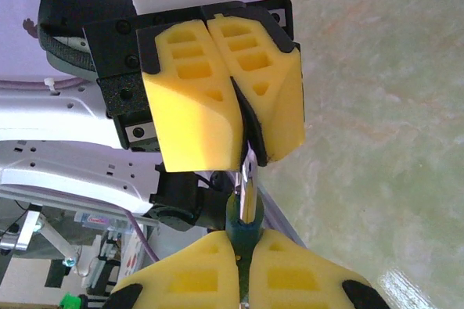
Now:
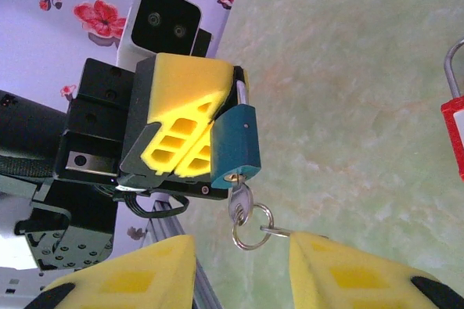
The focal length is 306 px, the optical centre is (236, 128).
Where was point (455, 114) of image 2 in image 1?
out of view
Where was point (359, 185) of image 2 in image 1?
[441, 116]
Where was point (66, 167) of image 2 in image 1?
moved
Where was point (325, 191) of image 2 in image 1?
[404, 119]
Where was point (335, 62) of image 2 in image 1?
[433, 6]
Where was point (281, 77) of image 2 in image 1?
[366, 15]
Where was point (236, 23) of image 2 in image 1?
out of view
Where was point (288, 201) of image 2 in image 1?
[361, 126]
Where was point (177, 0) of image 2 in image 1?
moved
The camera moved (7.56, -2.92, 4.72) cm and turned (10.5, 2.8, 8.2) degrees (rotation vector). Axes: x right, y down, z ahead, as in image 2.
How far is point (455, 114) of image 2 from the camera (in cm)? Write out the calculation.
Same point in image 1: out of view, so can't triangulate
Depth by eye ≈ 16.1 cm
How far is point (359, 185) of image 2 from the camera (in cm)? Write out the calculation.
Same point in image 1: (441, 116)
Lens distortion: small
Without the rotation = (441, 116) rotated by (-10.5, -2.8, -8.2) degrees = (421, 144)
Parallax in x = 421 - 359 = 62 px
Pixels from centre = 421 - 236 = 185 px
Depth = (focal length × move right - pixels from centre × move ahead) / parallax = (306 × 7.56 - 185 × 4.72) / 62 = (2313.36 - 873.2) / 62 = 1440.16 / 62 = 23.2 cm
